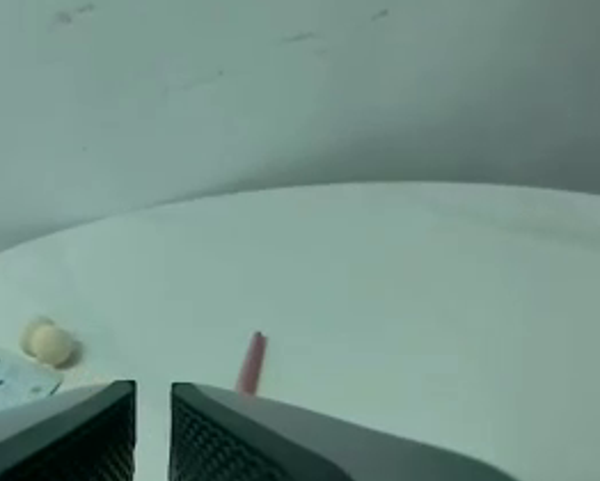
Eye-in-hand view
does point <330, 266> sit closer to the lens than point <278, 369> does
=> no
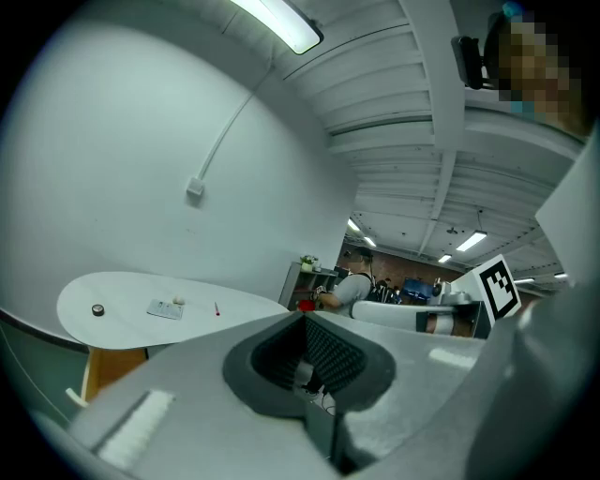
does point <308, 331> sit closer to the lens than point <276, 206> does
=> yes
